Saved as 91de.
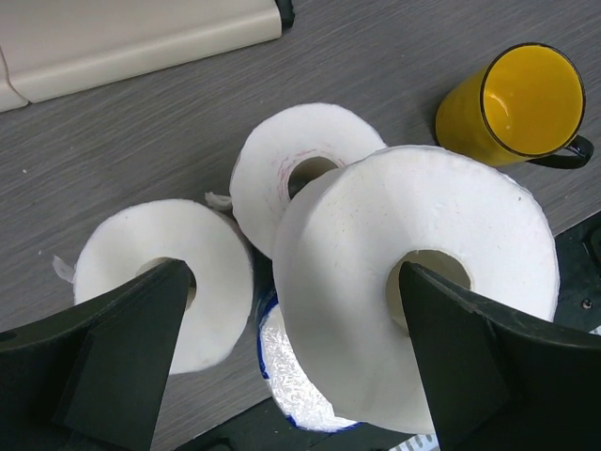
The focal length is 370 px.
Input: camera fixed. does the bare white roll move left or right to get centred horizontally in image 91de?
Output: left
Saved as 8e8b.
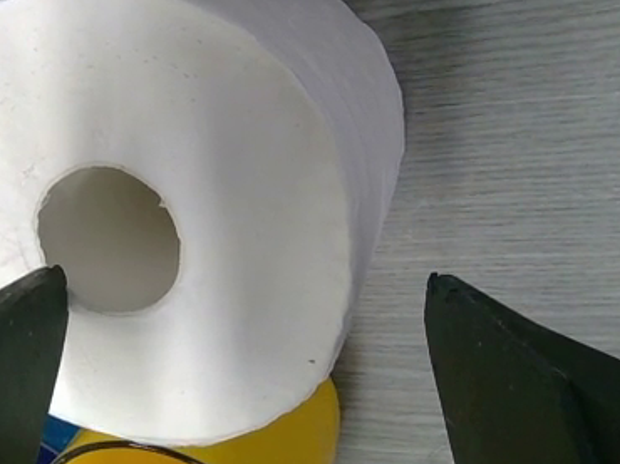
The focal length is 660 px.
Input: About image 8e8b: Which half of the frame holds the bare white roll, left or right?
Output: left
